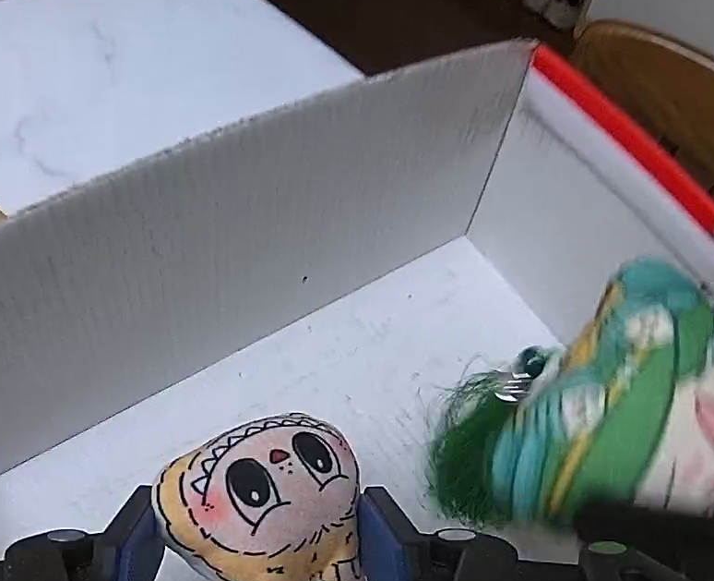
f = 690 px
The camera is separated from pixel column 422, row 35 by 179 cm.
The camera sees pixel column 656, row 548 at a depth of 11 cm.
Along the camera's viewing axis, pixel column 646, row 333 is 14 cm out.
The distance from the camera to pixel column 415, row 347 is 28 cm.
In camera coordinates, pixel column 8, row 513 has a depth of 21 cm.
